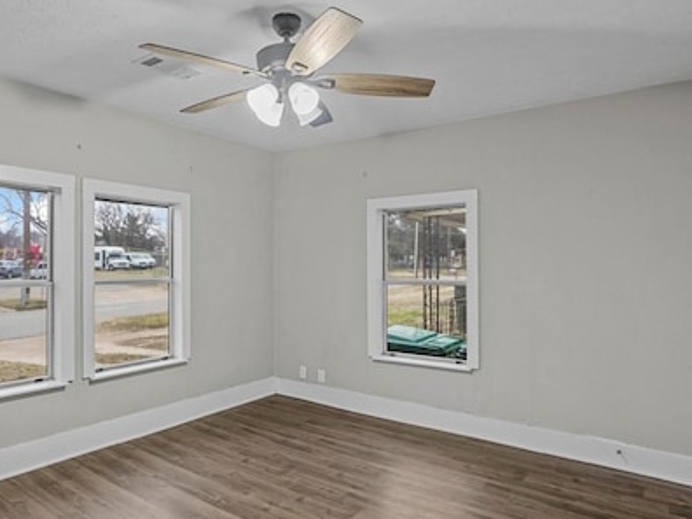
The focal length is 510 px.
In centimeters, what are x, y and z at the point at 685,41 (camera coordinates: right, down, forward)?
(184, -120, 302)

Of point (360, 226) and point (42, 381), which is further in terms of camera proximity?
point (360, 226)

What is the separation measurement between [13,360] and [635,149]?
4.61 meters

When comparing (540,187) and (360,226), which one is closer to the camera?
(540,187)

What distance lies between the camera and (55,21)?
2.51m

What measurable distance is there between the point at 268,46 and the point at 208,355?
3054mm

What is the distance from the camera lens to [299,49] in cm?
218

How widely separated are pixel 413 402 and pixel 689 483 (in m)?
1.98

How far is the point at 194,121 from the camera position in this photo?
4.32 m

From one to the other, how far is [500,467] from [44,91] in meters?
4.21

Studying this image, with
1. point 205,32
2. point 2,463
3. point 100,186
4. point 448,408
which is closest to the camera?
point 205,32

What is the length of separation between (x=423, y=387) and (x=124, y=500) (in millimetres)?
2638

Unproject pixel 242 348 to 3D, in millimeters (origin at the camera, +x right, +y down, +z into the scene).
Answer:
(-1086, 911, 5150)

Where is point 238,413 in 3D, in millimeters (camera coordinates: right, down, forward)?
(-1045, 1465, 4793)

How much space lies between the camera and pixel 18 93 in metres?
3.31

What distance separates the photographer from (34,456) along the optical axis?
3.36m

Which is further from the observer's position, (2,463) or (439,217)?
(439,217)

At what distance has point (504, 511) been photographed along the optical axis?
3.09 metres

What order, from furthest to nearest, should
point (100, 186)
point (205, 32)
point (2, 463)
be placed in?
1. point (100, 186)
2. point (2, 463)
3. point (205, 32)

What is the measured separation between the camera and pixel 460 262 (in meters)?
4.59

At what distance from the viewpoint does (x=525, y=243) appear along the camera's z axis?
421cm

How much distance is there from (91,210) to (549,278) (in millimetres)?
3562

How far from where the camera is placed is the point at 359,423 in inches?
182
